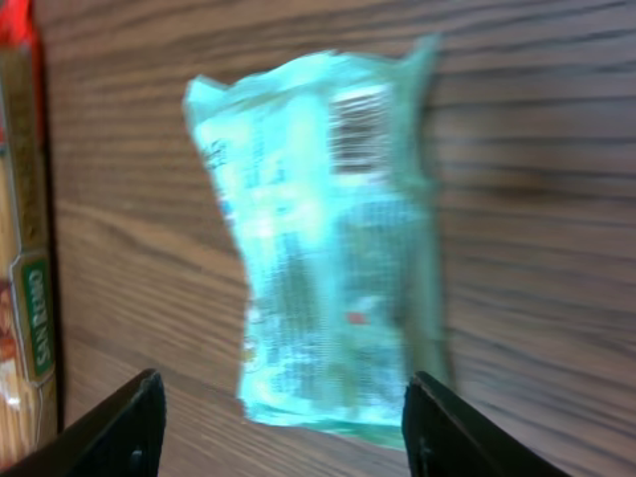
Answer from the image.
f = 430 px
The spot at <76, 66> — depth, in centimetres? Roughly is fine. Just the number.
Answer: 18
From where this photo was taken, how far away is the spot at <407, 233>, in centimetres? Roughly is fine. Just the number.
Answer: 14
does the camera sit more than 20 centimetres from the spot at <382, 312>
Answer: no
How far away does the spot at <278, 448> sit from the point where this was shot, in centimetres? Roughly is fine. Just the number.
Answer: 20
